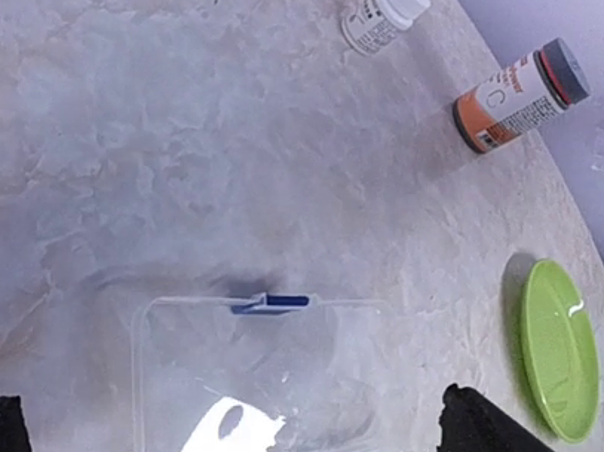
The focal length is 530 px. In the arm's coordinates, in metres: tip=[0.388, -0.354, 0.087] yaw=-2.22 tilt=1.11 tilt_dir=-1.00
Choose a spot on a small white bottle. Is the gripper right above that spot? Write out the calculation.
Small white bottle: pixel (386, 14)
Spot straight below the gripper: (93, 433)
Gap right in the picture: about 0.154 m
Gap up in the picture: about 0.246 m
Picture right, in the arm's axes = (cos(yaw), sin(yaw)) = (cos(-2.22), sin(-2.22)) = (-0.605, -0.797)
Picture up, in the arm's axes = (-sin(yaw), cos(yaw)) = (0.797, -0.605)
Move = gap right * picture right + gap up * picture up = 0.154 * (-0.605, -0.797) + 0.246 * (0.797, -0.605) = (0.103, -0.272) m
Target = tip + move = (0.388, -0.354) + (0.103, -0.272) = (0.491, -0.626) m
Distance to move = sqrt(0.103^2 + (-0.272)^2) = 0.291 m
Lined up (within 0.02 m)? 0.291 >= 0.02, so no
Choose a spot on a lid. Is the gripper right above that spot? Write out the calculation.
Lid: pixel (261, 389)
Spot straight below the gripper: (93, 433)
Gap right in the picture: about 0.069 m
Gap up in the picture: about 0.020 m
Picture right, in the arm's axes = (cos(yaw), sin(yaw)) = (cos(-2.22), sin(-2.22)) = (-0.605, -0.797)
Picture up, in the arm's axes = (-sin(yaw), cos(yaw)) = (0.797, -0.605)
Move = gap right * picture right + gap up * picture up = 0.069 * (-0.605, -0.797) + 0.020 * (0.797, -0.605) = (-0.026, -0.067) m
Target = tip + move = (0.388, -0.354) + (-0.026, -0.067) = (0.362, -0.421) m
Distance to move = sqrt((-0.026)^2 + (-0.067)^2) = 0.072 m
Lined up (within 0.02 m)? 0.072 >= 0.02, so no
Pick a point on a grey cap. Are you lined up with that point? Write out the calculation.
Grey cap: pixel (572, 80)
Spot straight below the gripper: (93, 433)
Gap right in the picture: about 0.289 m
Gap up in the picture: about 0.212 m
Picture right, in the arm's axes = (cos(yaw), sin(yaw)) = (cos(-2.22), sin(-2.22)) = (-0.605, -0.797)
Picture up, in the arm's axes = (-sin(yaw), cos(yaw)) = (0.797, -0.605)
Move = gap right * picture right + gap up * picture up = 0.289 * (-0.605, -0.797) + 0.212 * (0.797, -0.605) = (-0.006, -0.359) m
Target = tip + move = (0.388, -0.354) + (-0.006, -0.359) = (0.382, -0.713) m
Distance to move = sqrt((-0.006)^2 + (-0.359)^2) = 0.359 m
Lined up (within 0.02 m)? 0.359 >= 0.02, so no
